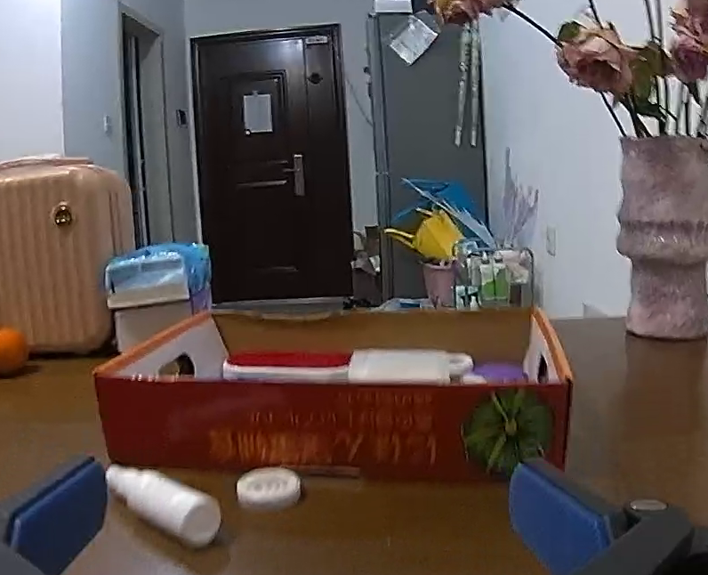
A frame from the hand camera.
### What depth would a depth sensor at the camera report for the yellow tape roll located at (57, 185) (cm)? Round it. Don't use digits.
not found

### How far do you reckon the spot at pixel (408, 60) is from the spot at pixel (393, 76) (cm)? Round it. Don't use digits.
twelve centimetres

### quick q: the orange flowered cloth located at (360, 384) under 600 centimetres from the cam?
not in frame

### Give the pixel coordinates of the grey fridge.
(425, 148)

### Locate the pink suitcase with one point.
(25, 259)

